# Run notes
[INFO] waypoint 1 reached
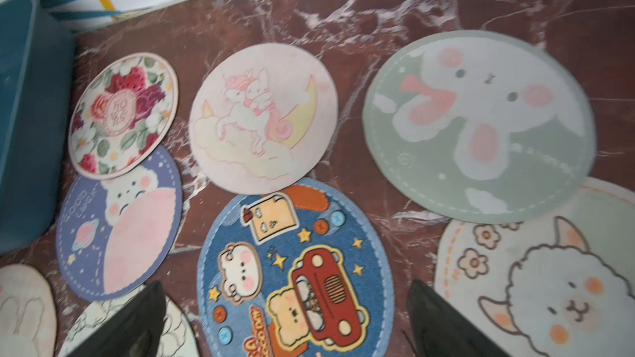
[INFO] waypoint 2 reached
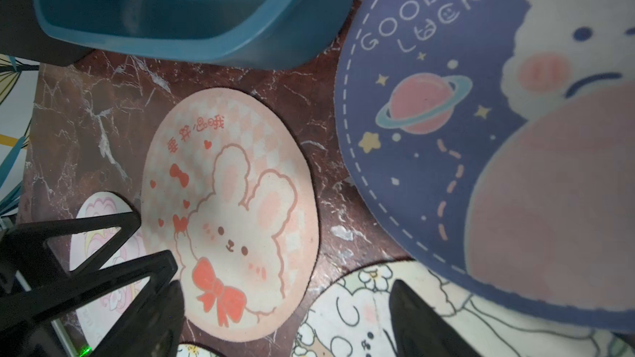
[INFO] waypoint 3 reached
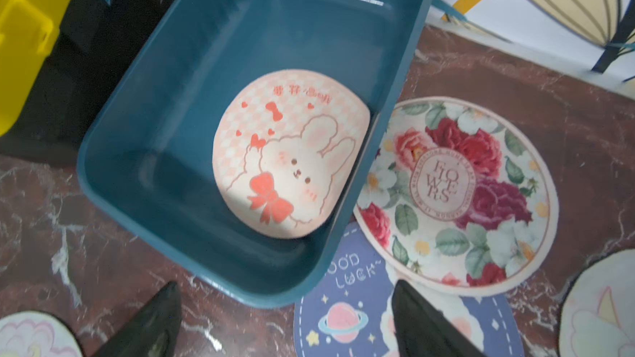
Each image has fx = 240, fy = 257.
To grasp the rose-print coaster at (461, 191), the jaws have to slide right.
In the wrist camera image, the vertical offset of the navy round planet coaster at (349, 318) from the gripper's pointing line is 0.129 meters down.
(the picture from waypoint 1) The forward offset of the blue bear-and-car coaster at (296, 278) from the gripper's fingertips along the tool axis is 0.090 meters.
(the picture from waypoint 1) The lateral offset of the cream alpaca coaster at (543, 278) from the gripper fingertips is 0.193 meters right.
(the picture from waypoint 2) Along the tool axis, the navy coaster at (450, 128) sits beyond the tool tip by 0.046 meters.
